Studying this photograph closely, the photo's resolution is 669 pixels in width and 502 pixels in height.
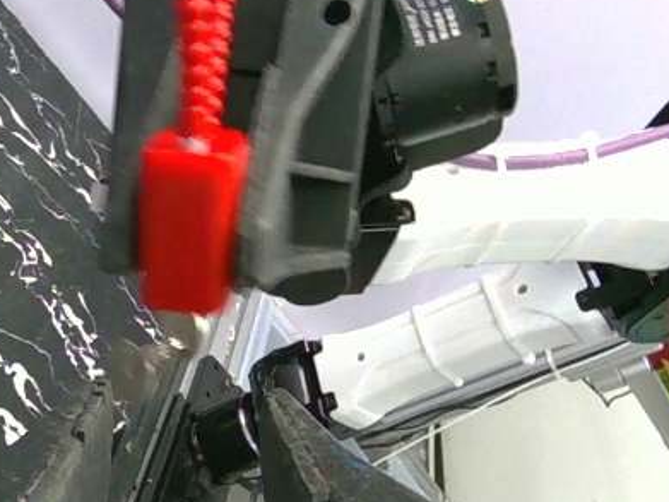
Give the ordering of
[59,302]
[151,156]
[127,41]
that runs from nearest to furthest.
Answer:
[151,156] < [127,41] < [59,302]

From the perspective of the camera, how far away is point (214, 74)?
13.1cm

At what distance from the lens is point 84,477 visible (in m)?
0.109

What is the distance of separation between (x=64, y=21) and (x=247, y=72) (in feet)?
1.973

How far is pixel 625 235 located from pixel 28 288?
39.9cm

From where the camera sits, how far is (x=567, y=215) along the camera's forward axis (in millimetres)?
395

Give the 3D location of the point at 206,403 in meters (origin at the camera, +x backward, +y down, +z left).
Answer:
(-0.661, 0.139, 0.117)

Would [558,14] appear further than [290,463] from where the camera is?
Yes

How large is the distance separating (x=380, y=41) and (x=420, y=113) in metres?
0.030

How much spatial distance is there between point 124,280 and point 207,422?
0.492 ft

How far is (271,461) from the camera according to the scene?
122 millimetres

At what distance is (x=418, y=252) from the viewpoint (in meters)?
0.375

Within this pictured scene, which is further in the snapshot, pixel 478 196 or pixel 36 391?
pixel 36 391

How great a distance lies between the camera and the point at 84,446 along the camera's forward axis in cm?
10.9

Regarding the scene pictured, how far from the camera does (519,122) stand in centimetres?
78.0

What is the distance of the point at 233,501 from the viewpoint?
636 millimetres

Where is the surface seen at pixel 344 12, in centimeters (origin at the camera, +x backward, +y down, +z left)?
(-19.0, -5.8, -0.2)

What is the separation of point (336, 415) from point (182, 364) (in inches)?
7.05

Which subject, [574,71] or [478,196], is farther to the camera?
[574,71]

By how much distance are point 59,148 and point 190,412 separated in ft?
0.883

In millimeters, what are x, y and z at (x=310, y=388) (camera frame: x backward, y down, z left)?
(-565, 104, 19)

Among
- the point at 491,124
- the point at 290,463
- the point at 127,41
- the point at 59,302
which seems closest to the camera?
the point at 290,463

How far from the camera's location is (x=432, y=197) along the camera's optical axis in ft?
1.212
